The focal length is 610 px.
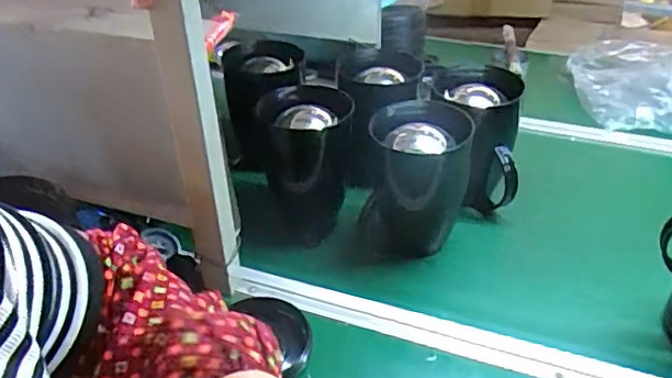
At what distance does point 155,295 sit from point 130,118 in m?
0.411

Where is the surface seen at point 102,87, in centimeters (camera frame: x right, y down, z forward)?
(-28.2, -12.3, 73.8)

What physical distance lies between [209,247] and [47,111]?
0.291m

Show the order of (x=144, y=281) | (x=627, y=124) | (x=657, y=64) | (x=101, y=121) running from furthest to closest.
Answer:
(x=657, y=64)
(x=627, y=124)
(x=101, y=121)
(x=144, y=281)

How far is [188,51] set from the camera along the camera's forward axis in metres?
0.600

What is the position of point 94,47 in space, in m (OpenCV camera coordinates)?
(-0.275, -0.161, 0.697)

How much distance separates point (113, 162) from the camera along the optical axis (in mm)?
816

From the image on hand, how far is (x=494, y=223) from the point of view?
0.901 m

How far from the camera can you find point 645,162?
1.029 metres

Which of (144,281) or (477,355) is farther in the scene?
(477,355)

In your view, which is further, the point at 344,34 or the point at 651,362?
the point at 344,34

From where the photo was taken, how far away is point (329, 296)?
30.58 inches

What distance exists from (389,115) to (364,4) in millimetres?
400

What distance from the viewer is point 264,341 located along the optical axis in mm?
378

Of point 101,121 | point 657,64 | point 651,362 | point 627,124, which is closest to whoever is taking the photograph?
point 651,362

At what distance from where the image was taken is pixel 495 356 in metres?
0.703

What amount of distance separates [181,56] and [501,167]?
0.482 metres

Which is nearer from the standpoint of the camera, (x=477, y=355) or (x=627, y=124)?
(x=477, y=355)

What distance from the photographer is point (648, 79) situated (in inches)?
46.13

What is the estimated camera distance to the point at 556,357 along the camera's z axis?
0.695 m

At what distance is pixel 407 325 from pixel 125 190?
1.379 ft

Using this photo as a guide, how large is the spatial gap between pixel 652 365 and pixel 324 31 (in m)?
0.778

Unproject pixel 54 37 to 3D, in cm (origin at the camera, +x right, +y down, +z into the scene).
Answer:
(-33.5, -17.9, 72.6)
